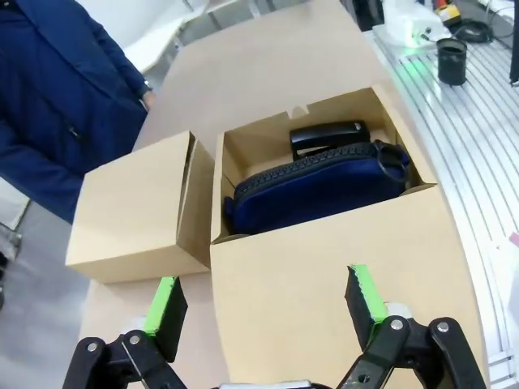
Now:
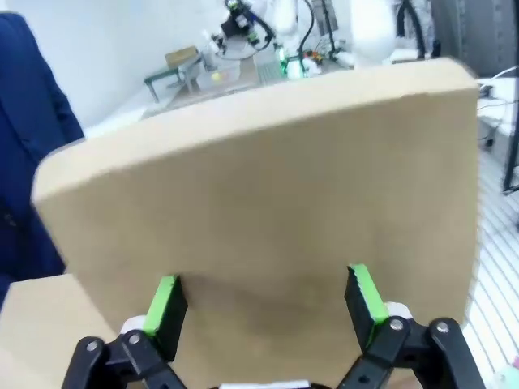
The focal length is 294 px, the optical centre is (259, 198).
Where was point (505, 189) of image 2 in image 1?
[512, 81]
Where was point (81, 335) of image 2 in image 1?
[151, 185]
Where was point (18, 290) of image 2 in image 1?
[94, 173]
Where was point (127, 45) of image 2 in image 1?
out of view
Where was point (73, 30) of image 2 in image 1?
out of view
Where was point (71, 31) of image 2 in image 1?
out of view
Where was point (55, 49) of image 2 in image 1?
out of view
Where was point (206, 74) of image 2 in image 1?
out of view
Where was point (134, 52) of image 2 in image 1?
out of view
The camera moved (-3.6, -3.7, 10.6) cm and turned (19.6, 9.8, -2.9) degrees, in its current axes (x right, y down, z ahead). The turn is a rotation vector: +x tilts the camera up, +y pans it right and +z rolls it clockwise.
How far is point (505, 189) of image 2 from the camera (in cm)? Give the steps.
In image 1: (512, 81)
Lens distortion: too large to triangulate
Depth ~ 42.6 cm
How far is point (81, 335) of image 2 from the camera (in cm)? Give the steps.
In image 1: (151, 185)
Lens distortion: too large to triangulate
Depth ~ 23.1 cm
